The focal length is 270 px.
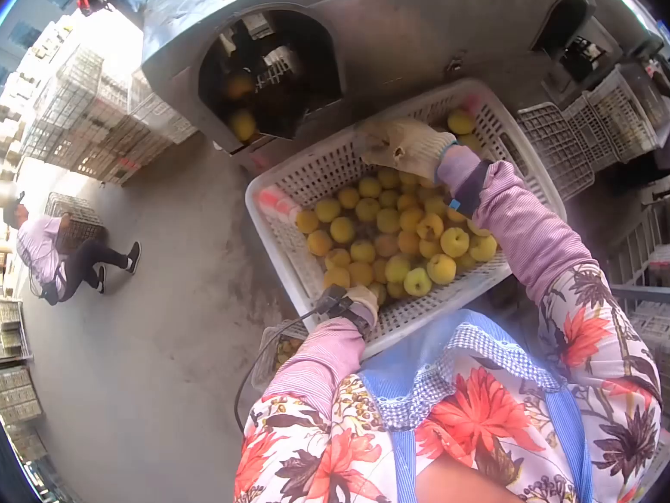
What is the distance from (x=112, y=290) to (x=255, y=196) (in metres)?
2.364

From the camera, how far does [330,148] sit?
43.7 centimetres

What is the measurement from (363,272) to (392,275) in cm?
7.9

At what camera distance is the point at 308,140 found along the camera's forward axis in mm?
441

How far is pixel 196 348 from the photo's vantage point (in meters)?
1.637

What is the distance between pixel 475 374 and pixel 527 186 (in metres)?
0.442

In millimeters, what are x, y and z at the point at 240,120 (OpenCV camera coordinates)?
(-147, -207, 361)

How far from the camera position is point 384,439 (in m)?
0.158

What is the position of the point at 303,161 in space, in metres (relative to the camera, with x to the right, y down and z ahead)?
(-0.054, -0.155, 0.437)

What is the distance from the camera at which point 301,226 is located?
2.184ft

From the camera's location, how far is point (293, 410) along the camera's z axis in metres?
0.212

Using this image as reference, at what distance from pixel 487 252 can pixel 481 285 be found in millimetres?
143

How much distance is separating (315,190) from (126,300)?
222.3 centimetres

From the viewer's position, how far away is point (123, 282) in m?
1.715

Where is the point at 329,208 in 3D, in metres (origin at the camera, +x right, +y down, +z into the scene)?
(-0.013, -0.107, 0.654)

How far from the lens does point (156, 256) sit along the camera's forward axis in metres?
1.599

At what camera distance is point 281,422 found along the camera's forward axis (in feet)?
0.680
